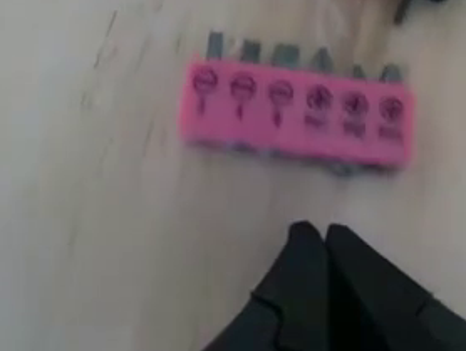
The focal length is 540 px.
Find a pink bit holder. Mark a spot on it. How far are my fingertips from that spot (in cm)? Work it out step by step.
Where the fingertips would meet: pixel (330, 262), depth ≈ 10.9 cm
Pink bit holder: pixel (294, 116), depth ≈ 11.3 cm
Ahead = object depth - fingertip depth = 11.3 - 10.9 = 0.4 cm
Right of the fingertips ≈ -0.7 cm
Down from the fingertips ≈ -2.9 cm
Total distance = √(ahead² + right² + down²) = √(0.4² + (-0.7)² + (-2.9)²) = 3.0 cm
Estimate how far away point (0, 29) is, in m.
0.123
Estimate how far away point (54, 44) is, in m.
0.123
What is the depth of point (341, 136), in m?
0.113
